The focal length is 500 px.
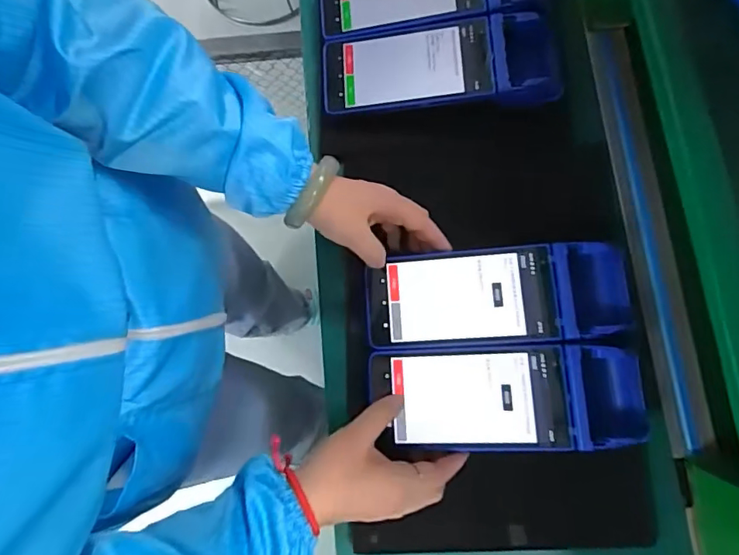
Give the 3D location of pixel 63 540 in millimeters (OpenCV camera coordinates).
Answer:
(-144, 122, 259)

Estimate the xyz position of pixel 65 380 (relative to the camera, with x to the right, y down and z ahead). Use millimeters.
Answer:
(-139, 45, 241)

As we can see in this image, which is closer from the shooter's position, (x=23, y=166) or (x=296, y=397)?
(x=23, y=166)

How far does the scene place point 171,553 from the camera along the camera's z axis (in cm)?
33.6

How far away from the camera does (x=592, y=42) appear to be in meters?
0.493

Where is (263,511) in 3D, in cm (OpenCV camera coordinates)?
(-7.1, 15.4, 36.3)

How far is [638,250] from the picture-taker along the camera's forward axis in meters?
0.466

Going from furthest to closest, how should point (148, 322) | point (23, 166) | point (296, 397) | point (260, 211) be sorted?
1. point (296, 397)
2. point (260, 211)
3. point (148, 322)
4. point (23, 166)

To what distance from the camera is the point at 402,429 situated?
1.442 feet

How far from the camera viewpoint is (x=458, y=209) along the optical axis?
0.498m

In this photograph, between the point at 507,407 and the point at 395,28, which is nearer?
the point at 507,407

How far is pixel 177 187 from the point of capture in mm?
428

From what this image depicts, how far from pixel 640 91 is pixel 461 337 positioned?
33.6 centimetres

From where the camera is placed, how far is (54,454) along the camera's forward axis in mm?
238

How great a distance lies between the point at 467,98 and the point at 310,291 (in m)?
0.821

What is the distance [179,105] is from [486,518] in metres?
0.411

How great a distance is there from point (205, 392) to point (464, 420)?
0.739 ft

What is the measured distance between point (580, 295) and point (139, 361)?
33.8 centimetres

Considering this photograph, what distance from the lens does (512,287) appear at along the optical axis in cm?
42.8

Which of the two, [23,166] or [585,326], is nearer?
[23,166]

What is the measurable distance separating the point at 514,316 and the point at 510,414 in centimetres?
7.8

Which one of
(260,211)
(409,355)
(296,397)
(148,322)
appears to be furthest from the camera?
(296,397)

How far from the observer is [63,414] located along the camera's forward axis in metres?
0.241
